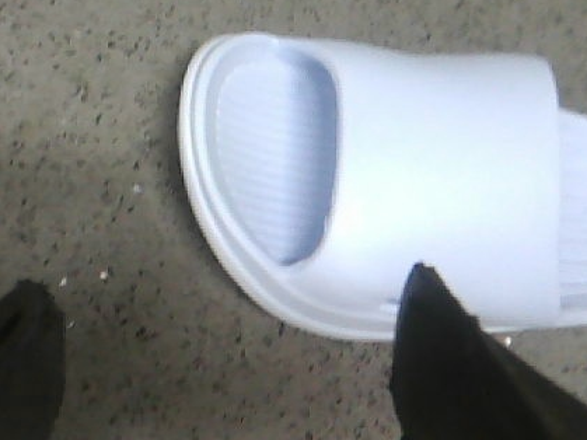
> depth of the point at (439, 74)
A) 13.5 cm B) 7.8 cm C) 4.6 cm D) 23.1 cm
D
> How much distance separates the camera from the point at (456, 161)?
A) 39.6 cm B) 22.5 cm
B
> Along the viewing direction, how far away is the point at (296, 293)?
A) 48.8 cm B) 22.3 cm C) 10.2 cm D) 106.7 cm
B
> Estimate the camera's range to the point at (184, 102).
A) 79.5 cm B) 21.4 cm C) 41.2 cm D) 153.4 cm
B
